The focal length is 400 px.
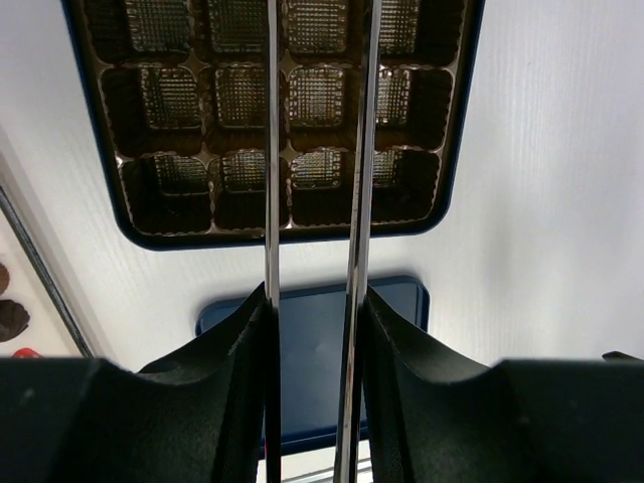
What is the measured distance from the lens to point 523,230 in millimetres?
314

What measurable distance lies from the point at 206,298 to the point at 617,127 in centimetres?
32.8

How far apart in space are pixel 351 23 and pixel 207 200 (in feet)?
0.434

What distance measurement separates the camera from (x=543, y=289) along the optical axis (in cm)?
34.7

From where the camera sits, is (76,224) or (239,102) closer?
(239,102)

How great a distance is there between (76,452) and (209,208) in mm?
216

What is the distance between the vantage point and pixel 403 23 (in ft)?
0.741

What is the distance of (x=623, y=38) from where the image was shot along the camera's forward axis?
256 millimetres

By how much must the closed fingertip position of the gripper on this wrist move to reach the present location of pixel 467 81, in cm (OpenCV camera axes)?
(7.6, -10.0, 4.9)

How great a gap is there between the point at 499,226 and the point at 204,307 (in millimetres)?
237

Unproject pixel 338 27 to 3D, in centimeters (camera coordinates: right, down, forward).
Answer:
(0.9, -11.9, 21.6)

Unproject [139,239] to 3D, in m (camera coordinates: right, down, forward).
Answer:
(-0.098, -0.002, 0.210)

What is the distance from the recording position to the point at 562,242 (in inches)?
12.84

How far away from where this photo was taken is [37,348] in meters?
0.291

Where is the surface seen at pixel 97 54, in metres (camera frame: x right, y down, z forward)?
(-0.098, -0.082, 0.169)

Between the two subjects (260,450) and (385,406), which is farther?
(260,450)

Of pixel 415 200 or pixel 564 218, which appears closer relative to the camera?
pixel 415 200

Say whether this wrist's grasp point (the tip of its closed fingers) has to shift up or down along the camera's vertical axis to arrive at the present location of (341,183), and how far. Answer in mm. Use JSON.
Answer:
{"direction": "up", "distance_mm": 58}

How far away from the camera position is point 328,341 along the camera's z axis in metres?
0.335

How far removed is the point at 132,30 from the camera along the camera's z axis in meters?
0.209

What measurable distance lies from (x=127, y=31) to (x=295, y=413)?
327 millimetres

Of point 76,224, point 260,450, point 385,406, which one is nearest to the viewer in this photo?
point 385,406

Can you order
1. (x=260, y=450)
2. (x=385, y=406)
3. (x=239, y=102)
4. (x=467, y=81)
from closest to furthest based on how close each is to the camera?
(x=385, y=406) < (x=260, y=450) < (x=467, y=81) < (x=239, y=102)

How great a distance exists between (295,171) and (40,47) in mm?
152

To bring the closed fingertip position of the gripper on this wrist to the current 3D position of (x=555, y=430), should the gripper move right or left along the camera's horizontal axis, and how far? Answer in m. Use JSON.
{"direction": "right", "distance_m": 0.022}

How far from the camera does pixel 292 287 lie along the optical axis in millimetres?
305

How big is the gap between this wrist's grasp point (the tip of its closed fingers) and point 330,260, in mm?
150
